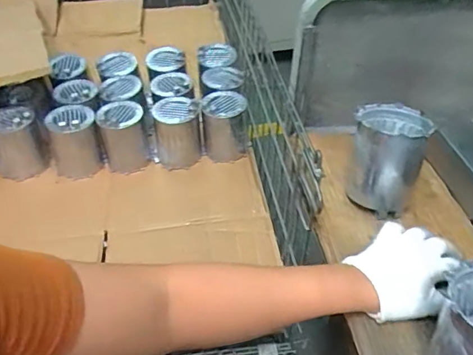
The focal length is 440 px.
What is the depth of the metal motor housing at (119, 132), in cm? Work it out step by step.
Edges: (122, 100), (122, 173)
Physical size ≈ 14.4 cm
Apparent size = 173 − 100 = 73 px
Distance = focal length × physical size / apparent size = 440 × 14.4 / 73 = 86.8 cm
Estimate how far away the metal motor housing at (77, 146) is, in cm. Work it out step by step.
Edges: (67, 105), (80, 178)
Physical size ≈ 14.4 cm
Apparent size = √((80 − 67)² + (178 − 105)²) = 74 px
Distance = focal length × physical size / apparent size = 440 × 14.4 / 74 = 85.6 cm
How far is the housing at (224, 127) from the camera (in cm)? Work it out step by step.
Edges: (223, 91), (225, 162)
Physical size ≈ 14.3 cm
Apparent size = √((225 − 223)² + (162 − 91)²) = 71 px
Distance = focal length × physical size / apparent size = 440 × 14.3 / 71 = 88.6 cm
